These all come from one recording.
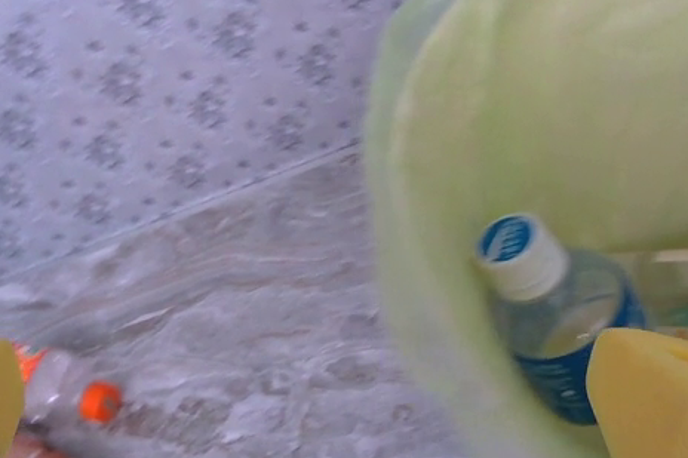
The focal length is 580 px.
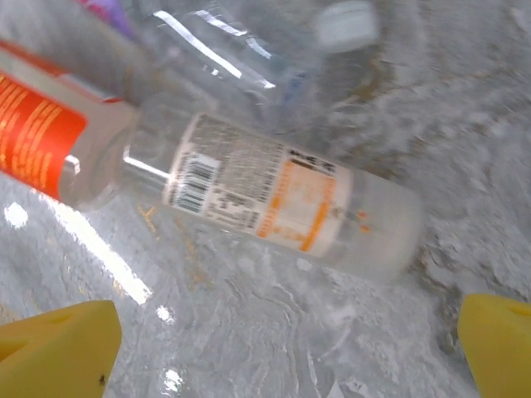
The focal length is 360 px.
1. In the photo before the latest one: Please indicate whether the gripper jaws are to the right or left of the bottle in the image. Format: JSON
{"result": "left"}
